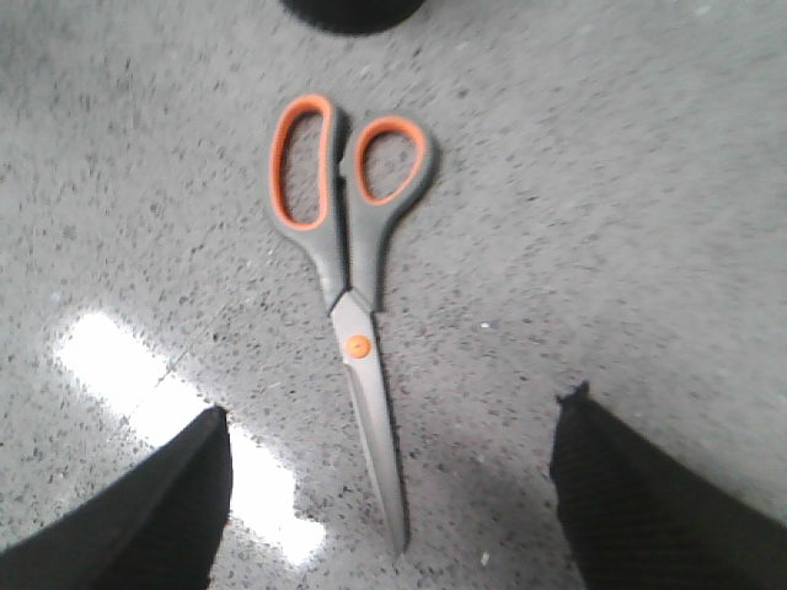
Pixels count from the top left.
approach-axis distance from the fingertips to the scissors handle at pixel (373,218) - 155 mm
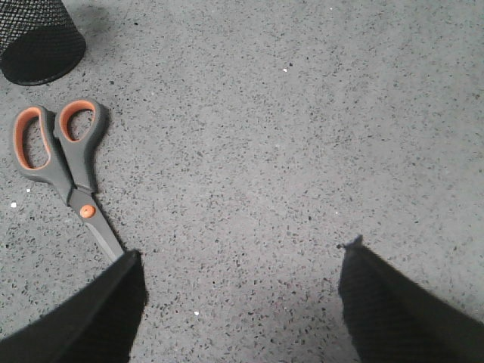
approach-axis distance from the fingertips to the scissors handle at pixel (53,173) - 172 mm
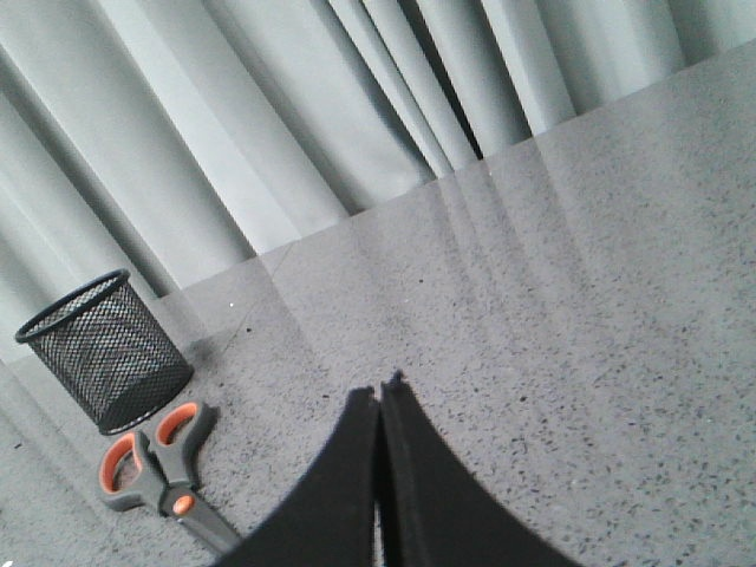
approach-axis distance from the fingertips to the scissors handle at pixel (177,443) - 196 mm
